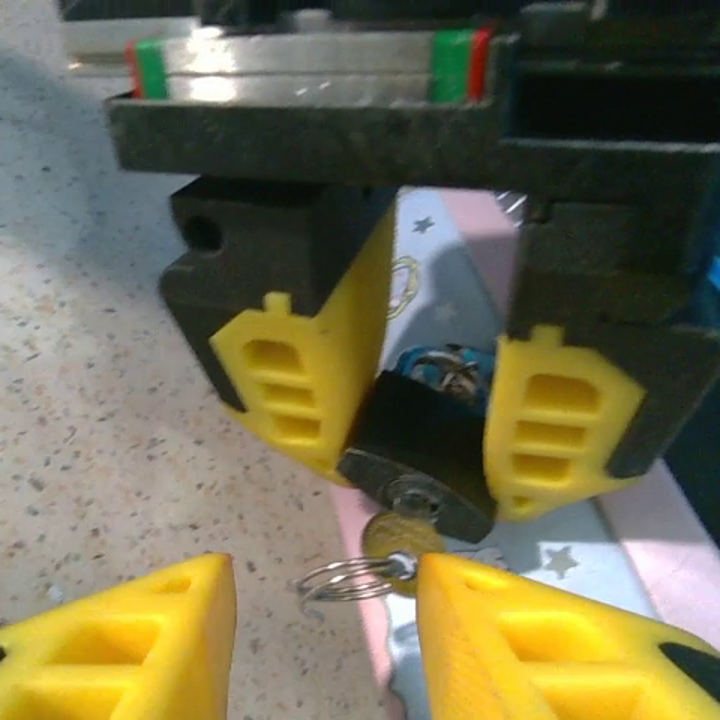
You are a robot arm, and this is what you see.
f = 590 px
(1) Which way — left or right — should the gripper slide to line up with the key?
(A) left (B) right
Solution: B
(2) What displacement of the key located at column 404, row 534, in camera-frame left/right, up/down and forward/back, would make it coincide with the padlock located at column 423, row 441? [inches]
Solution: Right: 0.2in / up: 0.7in / forward: 0.2in
